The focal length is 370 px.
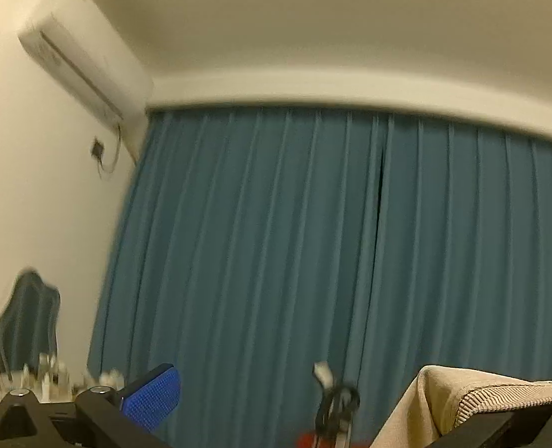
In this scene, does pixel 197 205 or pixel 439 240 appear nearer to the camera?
pixel 439 240

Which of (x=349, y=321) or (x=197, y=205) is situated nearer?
(x=349, y=321)

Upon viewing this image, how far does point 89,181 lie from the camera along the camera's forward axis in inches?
71.62

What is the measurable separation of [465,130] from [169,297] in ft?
5.97

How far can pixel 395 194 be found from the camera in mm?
1761

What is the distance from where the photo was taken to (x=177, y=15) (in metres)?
1.69

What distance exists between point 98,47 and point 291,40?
0.99 metres

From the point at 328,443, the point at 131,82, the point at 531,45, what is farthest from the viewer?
the point at 131,82

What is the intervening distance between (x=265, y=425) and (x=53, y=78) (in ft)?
6.44

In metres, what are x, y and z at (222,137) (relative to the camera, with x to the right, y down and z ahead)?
(-0.310, -0.505, 2.096)

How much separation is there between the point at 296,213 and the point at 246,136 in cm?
55.6

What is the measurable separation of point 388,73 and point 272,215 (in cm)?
102.7

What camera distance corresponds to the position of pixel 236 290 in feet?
5.95

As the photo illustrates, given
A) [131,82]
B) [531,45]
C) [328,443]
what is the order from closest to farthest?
[328,443] < [531,45] < [131,82]

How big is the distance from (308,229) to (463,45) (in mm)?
1252

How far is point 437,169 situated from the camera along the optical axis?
5.725ft

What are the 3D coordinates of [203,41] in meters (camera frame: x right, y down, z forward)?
(-0.416, -1.036, 1.878)

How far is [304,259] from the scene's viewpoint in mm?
1779

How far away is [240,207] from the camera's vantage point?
194.0cm

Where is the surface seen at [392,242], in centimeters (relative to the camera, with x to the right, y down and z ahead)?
(55.0, 7.9, 169.5)

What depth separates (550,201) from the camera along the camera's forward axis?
1.54 meters

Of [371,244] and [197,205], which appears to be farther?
[197,205]

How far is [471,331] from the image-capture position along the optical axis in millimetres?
1483
